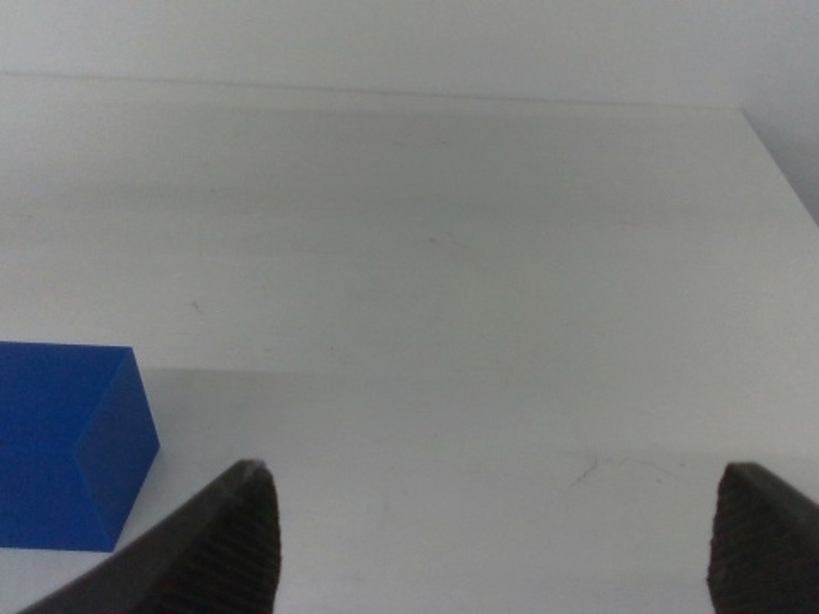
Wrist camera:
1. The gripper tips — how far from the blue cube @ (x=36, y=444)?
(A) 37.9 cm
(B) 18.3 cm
(B)
